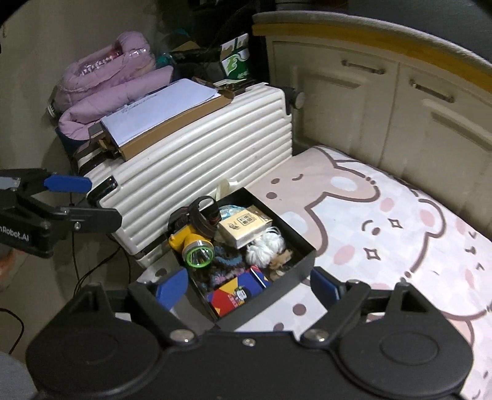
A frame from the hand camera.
Question: To reach the white yarn ball, does the yellow flashlight need to go left or right, judging by the image?
A) left
B) right
Answer: B

Question: Does the tan carton at (x=244, y=226) measure wider than 2 cm?
A) No
B) Yes
Answer: B

Question: If the robot picked up the white ribbed suitcase at (x=200, y=166), which way would it have to carry it in the image to reach the white yarn ball, down or up?
A) down
B) up
Answer: A

Question: Relative to the photo, should the white ribbed suitcase at (x=200, y=166) be pushed down or up so it arrives at the yellow flashlight?
A) down
B) up
Answer: A

Question: Toward the colourful packet in the image: is the white ribbed suitcase at (x=200, y=166) moved up or down?
A) up
B) down
Answer: B

Question: Work out the camera-relative left/right, up/down and forward/back move that takes the tan carton at (x=244, y=226) to the spot where the yellow flashlight at (x=192, y=246) is.
A) right by 7.6 cm, down by 2.7 cm and back by 4.3 cm
B) right by 7.6 cm, up by 2.7 cm and back by 4.3 cm
C) left by 7.6 cm, up by 2.7 cm and back by 4.3 cm
D) left by 7.6 cm, down by 2.7 cm and back by 4.3 cm
Answer: D

